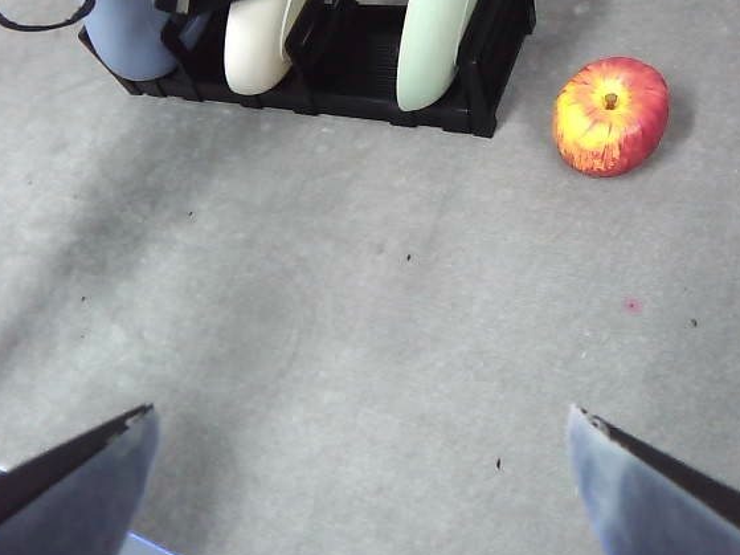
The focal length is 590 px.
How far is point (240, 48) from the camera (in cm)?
43.6
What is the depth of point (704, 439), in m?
0.342
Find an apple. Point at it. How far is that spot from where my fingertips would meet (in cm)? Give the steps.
Where the fingertips would meet: at (376, 420), depth ≈ 13.4 cm
Apple: at (609, 115), depth ≈ 37.5 cm
Ahead = object depth - fingertip depth = 37.5 - 13.4 = 24.1 cm
Right of the fingertips ≈ 14.5 cm
Down from the fingertips ≈ -14.4 cm
Total distance = √(ahead² + right² + down²) = √(24.1² + 14.5² + (-14.4)²) = 31.6 cm
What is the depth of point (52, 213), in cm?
59.6
